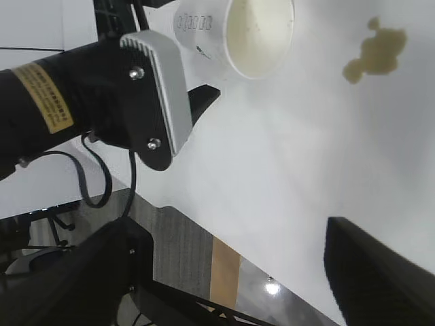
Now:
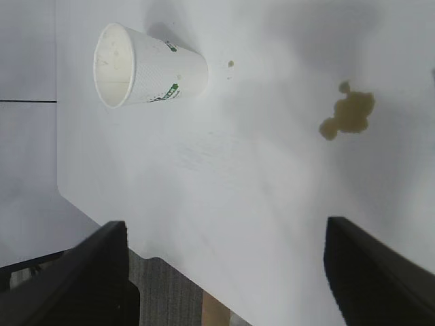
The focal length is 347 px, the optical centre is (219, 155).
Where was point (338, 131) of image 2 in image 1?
[364, 73]
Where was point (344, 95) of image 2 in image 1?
[373, 32]
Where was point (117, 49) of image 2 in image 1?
out of view
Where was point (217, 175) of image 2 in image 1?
[231, 123]
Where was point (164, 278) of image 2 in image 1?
[175, 228]
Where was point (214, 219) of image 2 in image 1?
[227, 167]
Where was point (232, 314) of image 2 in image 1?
[241, 260]
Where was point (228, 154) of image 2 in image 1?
[243, 101]
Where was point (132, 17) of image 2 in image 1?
out of view
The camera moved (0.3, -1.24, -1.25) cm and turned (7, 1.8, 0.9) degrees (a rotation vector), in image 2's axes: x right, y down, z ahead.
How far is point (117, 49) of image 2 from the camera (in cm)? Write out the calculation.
In image 1: out of view, so can't triangulate
Depth ≈ 35.7 cm
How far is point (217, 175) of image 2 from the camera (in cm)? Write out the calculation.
In image 1: (231, 123)
Lens distortion: small
With the camera's turn undone = (231, 123) rotated by (-7, -1.8, -0.9) degrees = (220, 165)
Disparity in y = 165 - 175 = -10 px
Pixels from centre = 165 - 155 = 10 px
Depth = (focal length × move down - pixels from centre × move ahead) / disparity = (347 × (-1.24) - 10 × (-1.25)) / (-10) = (-430.28 - (-12.5)) / (-10) = -417.78 / (-10) = 41.8 cm
